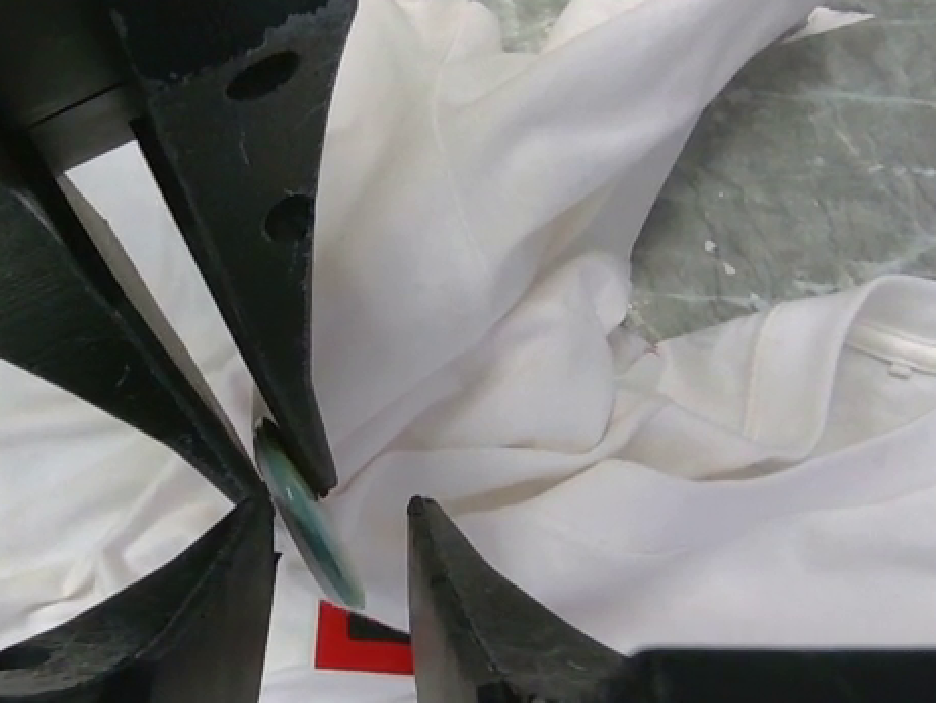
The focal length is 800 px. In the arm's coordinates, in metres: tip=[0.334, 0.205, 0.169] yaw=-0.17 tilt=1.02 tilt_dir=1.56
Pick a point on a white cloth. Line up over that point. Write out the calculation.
White cloth: pixel (762, 479)
Where the gripper would land: (338, 519)
Error right in the picture ≈ 0.095 m
Error up in the picture ≈ 0.012 m
Picture right, in the arm's axes = (cos(yaw), sin(yaw)) = (cos(-0.17), sin(-0.17)) = (0.986, -0.169)
Picture up, in the arm's axes = (-sin(yaw), cos(yaw)) = (0.169, 0.986)
Move = error right * picture right + error up * picture up = 0.095 * (0.986, -0.169) + 0.012 * (0.169, 0.986) = (0.096, -0.004) m
Goal = tip + move = (0.334, 0.205) + (0.096, -0.004) = (0.430, 0.201) m
Length of the move = sqrt(0.096^2 + (-0.004)^2) = 0.096 m
Already lined up (within 0.02 m)? 0.096 >= 0.02, so no
